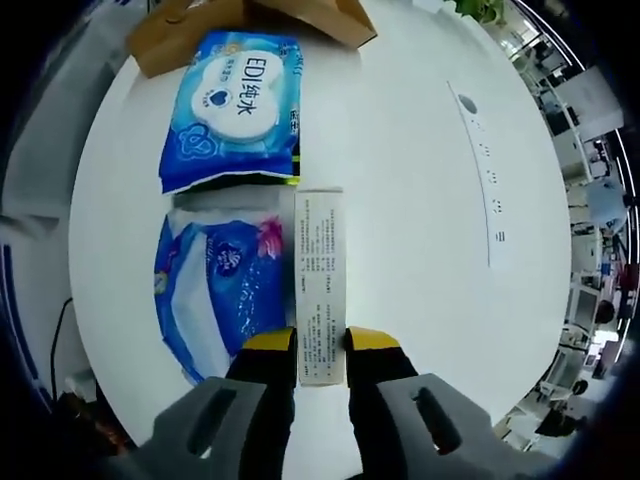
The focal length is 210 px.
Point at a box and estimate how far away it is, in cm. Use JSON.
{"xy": [321, 259], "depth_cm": 11.3}
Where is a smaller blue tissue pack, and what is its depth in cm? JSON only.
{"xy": [236, 110], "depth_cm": 12.8}
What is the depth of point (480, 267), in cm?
20.3
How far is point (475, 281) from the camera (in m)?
0.200
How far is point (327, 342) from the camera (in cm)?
10.6
